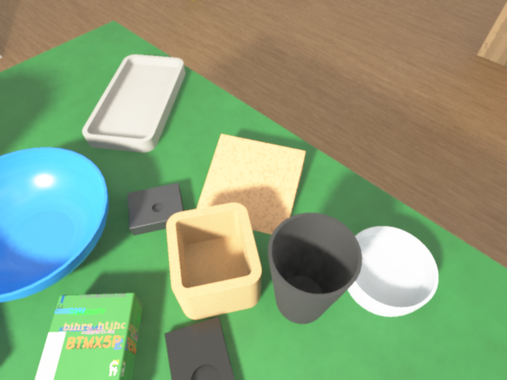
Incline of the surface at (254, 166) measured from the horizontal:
17 deg
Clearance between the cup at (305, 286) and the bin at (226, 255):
0.4 inches
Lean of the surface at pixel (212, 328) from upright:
90 deg
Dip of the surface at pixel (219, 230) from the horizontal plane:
90 deg
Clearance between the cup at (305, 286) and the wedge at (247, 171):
1.8 inches
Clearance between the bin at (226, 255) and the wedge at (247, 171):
0.3 inches
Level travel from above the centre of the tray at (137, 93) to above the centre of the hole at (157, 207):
8.3 inches
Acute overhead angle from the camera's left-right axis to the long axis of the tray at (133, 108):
82 deg
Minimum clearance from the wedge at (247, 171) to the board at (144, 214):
0.4 inches
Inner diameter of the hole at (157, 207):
0.5 inches
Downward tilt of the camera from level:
54 deg
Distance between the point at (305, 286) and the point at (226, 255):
3.6 inches
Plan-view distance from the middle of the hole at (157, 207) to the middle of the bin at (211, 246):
4.1 inches
